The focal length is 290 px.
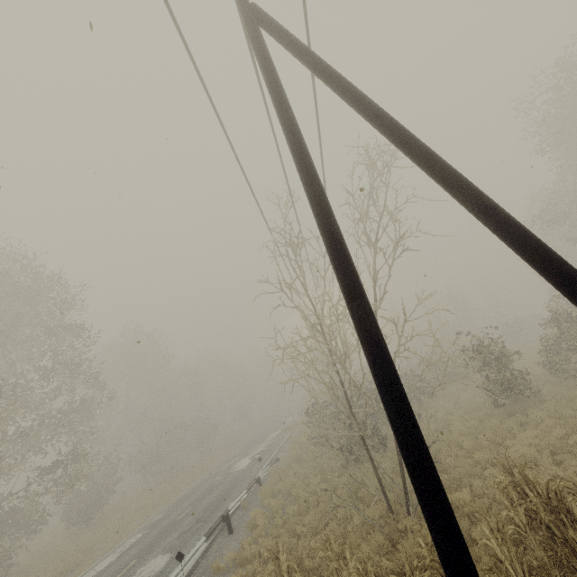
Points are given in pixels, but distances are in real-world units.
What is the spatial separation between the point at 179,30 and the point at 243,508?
737 inches

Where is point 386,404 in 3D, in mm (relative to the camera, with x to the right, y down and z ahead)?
(970, 1149, 2861)

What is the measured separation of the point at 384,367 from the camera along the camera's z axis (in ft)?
9.53

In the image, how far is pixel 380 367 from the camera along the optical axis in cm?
292

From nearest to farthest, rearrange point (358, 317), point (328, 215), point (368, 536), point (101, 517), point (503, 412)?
1. point (358, 317)
2. point (328, 215)
3. point (368, 536)
4. point (503, 412)
5. point (101, 517)

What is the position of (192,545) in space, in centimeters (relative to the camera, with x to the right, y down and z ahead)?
(-404, 1083, 1214)

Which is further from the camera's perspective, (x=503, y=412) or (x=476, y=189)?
(x=503, y=412)

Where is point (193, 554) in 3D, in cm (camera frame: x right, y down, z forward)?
(-331, 928, 1005)

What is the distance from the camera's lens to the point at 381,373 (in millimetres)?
2900

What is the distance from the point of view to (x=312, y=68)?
13.7ft

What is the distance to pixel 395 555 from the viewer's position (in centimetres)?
762

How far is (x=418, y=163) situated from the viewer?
139 inches

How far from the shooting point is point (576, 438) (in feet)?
29.1

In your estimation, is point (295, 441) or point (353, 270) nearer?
point (353, 270)

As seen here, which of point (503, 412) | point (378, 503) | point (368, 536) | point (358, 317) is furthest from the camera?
point (503, 412)

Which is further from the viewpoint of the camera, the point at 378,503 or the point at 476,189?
the point at 378,503

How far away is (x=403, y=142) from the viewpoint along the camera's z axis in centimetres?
358

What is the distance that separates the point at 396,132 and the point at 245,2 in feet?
11.7

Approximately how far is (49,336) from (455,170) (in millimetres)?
21566

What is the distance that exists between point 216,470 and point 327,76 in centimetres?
3035

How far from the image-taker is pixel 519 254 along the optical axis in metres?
3.09
